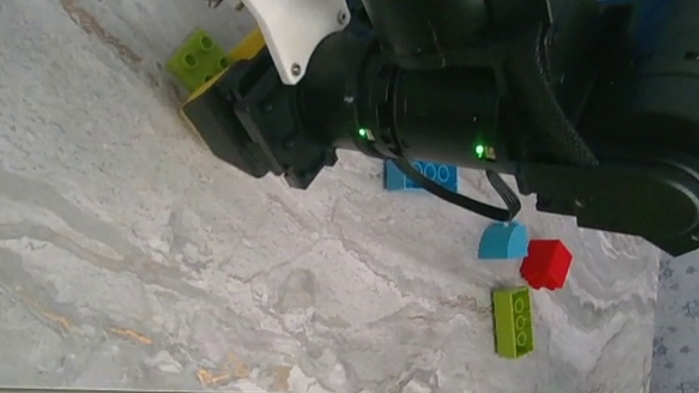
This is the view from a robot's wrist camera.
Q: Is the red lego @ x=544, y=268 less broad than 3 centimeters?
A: Nope
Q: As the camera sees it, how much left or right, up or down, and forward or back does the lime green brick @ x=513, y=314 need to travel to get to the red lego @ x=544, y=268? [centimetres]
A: 3.7 right, then 4.3 up, then 1.8 forward
